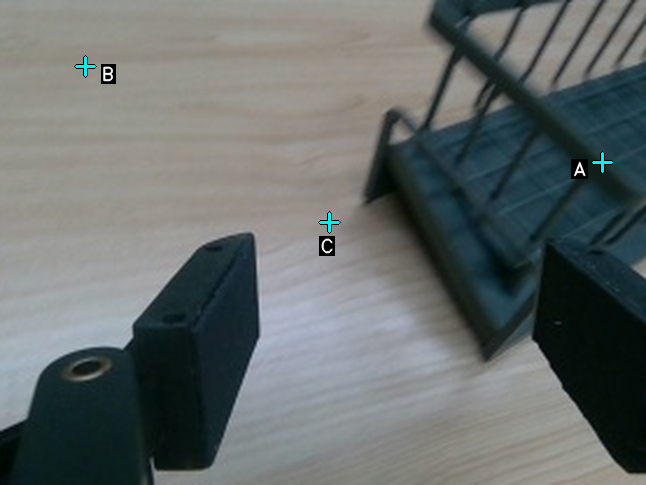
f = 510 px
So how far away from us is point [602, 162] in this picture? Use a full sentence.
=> The depth of point [602, 162] is 14.9 cm.
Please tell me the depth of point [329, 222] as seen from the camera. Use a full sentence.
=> From the viewpoint of this photo, point [329, 222] is 24.1 cm away.
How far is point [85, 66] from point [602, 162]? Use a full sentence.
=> Measured point to point, point [85, 66] and point [602, 162] are 25.5 cm apart.
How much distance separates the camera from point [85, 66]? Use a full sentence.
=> Point [85, 66] appears at a camera distance of 27.5 cm.
